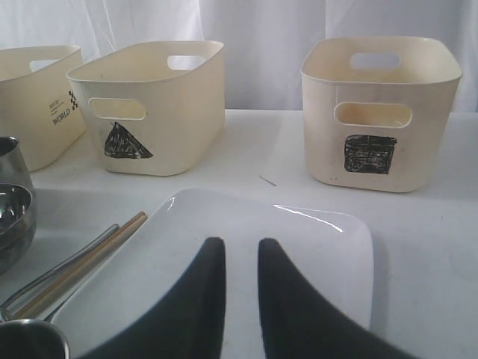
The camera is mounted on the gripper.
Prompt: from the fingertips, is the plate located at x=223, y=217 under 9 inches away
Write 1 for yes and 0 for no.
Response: 0

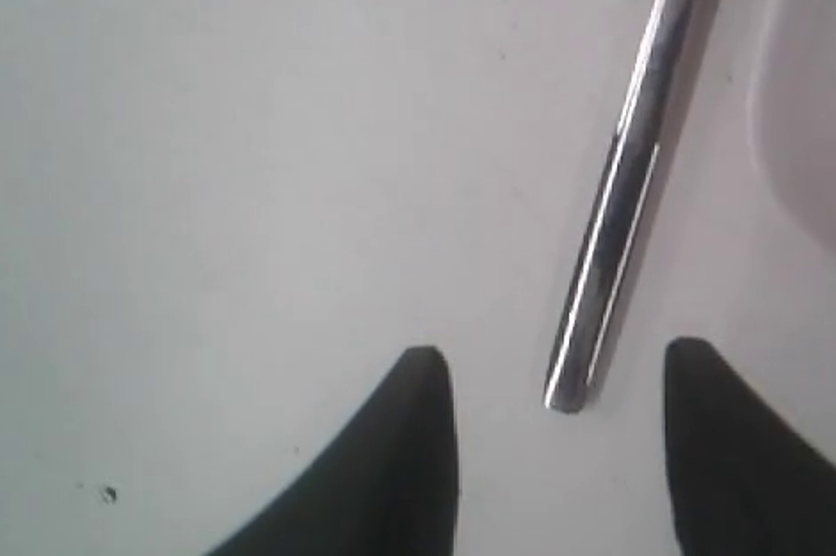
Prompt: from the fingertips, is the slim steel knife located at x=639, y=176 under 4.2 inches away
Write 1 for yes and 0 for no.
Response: 1

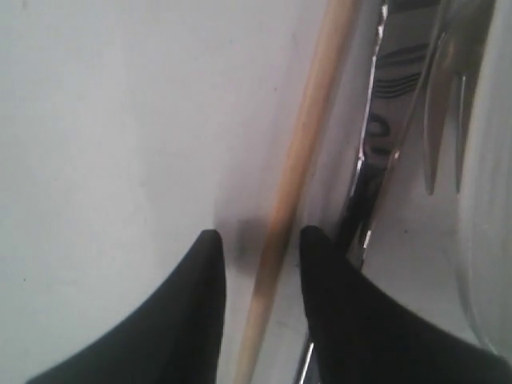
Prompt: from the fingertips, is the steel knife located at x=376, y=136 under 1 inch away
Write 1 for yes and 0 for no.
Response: 0

